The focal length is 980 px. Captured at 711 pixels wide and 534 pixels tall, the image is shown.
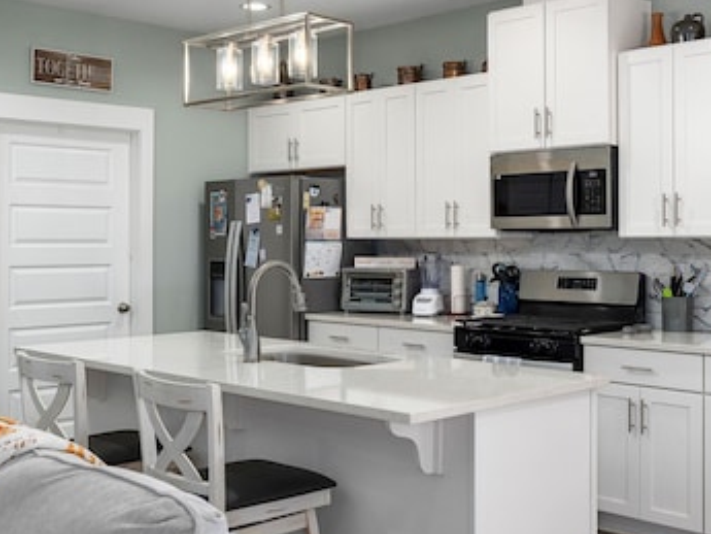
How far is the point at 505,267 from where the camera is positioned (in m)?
5.29

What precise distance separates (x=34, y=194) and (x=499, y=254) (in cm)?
259

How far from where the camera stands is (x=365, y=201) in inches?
228

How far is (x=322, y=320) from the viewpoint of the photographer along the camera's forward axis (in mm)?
5617

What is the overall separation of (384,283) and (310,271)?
0.43m

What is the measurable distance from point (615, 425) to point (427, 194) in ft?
5.93

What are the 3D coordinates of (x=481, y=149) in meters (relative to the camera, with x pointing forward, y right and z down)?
(5.15, 0.66, -0.61)

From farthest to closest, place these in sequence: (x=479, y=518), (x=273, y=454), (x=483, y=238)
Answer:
(x=483, y=238)
(x=273, y=454)
(x=479, y=518)

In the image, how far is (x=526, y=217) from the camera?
4.79m

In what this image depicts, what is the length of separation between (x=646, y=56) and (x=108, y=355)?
2.63 metres

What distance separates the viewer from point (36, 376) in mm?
3426

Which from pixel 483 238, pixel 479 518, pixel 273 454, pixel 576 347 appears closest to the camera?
pixel 479 518

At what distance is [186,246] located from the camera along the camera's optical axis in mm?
6216

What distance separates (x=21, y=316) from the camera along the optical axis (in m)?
5.56

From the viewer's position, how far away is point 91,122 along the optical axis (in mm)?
5776

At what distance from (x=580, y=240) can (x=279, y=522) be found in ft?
8.91

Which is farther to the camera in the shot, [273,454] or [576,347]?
[576,347]

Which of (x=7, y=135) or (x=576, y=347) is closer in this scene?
(x=576, y=347)

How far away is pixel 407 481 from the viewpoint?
282 centimetres

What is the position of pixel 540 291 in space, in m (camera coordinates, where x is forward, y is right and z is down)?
(5.11, 0.97, 0.13)

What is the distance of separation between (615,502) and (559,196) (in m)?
1.44

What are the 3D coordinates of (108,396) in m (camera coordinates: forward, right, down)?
(3.99, -0.98, 0.52)

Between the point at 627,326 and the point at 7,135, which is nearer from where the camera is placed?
the point at 627,326
